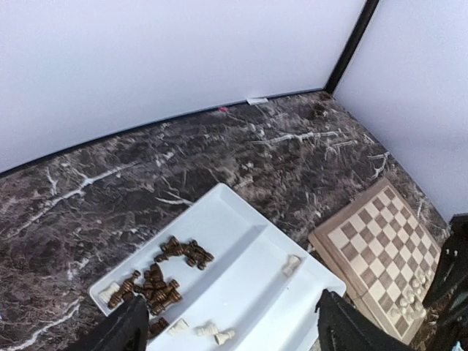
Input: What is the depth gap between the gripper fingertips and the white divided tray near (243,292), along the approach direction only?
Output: 7.0 inches
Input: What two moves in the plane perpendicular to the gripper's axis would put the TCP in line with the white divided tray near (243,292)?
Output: right 0.7 inches and down 8.1 inches
